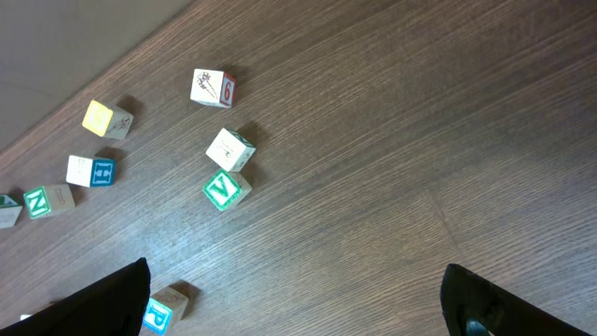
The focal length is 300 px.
Q: Should a gripper that must stay clear of the blue-bordered cube near x=90, y=172 avoid moving left from the white cube near x=215, y=83, as seen by the camera?
A: yes
Q: To crop the blue-bordered cube near x=90, y=172 out of this picture while leaving the white cube near x=215, y=83 in, which edge, right or left, should the crop come from?
A: left
Q: If y increases upward from the bottom of the image, is the y of the yellow cube near x=108, y=120 minus the y of the blue-bordered cube near x=90, y=172 negative or positive?
A: positive
Q: Would the claim 'the green-lettered cube near x=227, y=188 sits to the left of the yellow cube near x=108, y=120 from the camera's view' be a mistake?
A: yes
